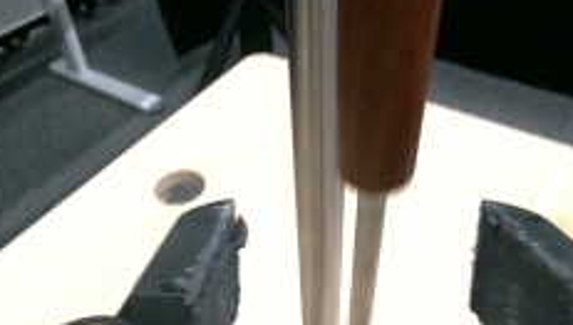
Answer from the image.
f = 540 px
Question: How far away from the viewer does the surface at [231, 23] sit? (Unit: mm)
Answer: 1704 millimetres.

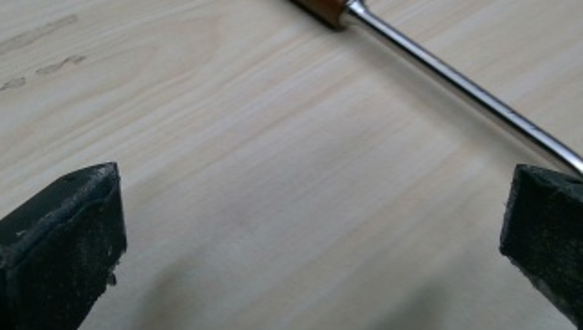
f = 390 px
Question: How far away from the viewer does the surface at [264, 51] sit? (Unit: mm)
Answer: 160 millimetres.

